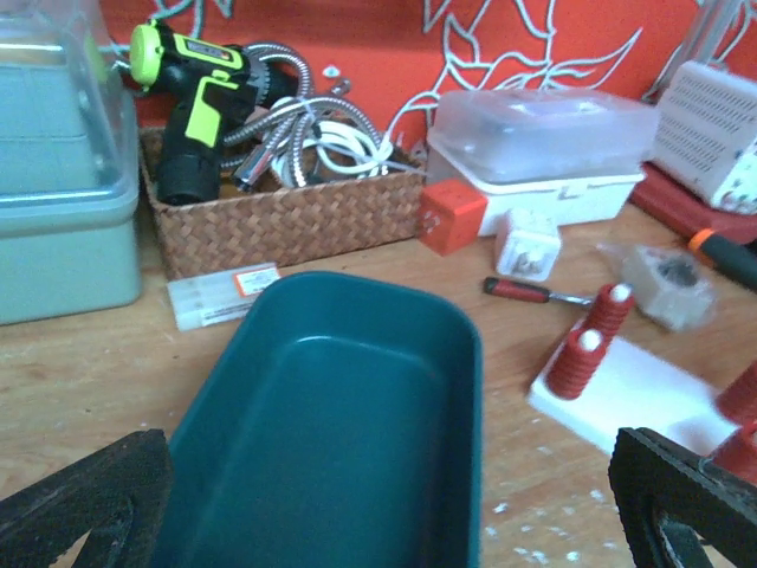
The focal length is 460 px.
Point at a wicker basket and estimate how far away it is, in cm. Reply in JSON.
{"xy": [279, 225], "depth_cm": 42.2}
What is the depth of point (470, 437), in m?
0.27
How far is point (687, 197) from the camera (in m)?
0.64
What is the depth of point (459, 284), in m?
0.48
